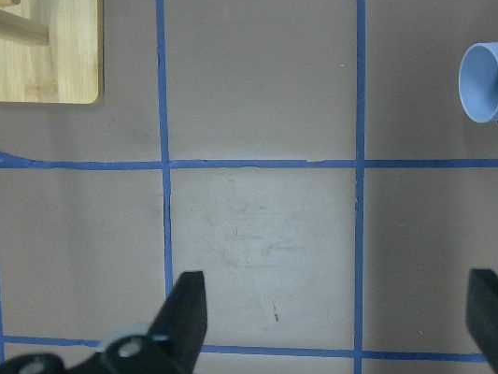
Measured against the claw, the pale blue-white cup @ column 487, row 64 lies right.
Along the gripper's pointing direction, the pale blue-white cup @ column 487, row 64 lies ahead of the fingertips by 12 in.
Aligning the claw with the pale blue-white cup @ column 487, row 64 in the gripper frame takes 6 in to the right and 3 in up.
